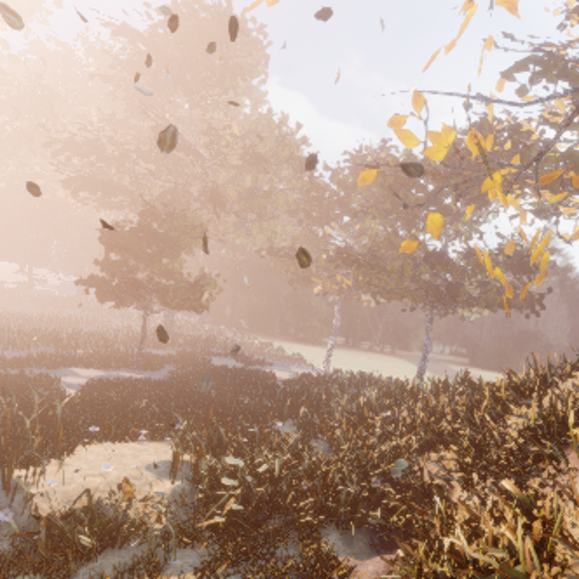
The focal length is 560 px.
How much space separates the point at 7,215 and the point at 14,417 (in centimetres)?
7519

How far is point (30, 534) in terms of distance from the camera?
11.0 meters

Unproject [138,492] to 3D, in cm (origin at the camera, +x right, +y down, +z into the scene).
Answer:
(-346, 483, 1331)

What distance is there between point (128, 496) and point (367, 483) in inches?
351

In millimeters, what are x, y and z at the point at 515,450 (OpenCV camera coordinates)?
(5537, 3961, 12749)

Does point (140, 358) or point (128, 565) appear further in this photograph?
point (140, 358)

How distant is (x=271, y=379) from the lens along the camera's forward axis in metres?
33.6

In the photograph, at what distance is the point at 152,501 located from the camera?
13.0 meters

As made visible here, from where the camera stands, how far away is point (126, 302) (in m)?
33.6

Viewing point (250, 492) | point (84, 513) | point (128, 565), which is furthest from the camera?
point (250, 492)

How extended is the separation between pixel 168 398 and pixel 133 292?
9.10 m

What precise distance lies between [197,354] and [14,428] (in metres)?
25.9

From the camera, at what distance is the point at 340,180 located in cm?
4906

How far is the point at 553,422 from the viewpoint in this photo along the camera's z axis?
1127 centimetres

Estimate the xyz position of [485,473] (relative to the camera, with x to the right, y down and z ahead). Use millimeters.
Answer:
(4769, 4474, 12674)

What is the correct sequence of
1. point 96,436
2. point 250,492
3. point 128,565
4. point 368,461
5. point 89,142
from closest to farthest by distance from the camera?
point 128,565 < point 250,492 < point 368,461 < point 96,436 < point 89,142

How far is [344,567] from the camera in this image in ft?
34.8

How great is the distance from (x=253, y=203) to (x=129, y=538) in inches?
1293

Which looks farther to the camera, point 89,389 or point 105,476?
point 89,389

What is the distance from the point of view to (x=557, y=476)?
9585 mm

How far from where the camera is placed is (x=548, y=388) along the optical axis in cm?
1374

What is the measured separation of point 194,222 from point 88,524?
22946mm

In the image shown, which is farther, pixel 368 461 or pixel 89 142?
pixel 89 142
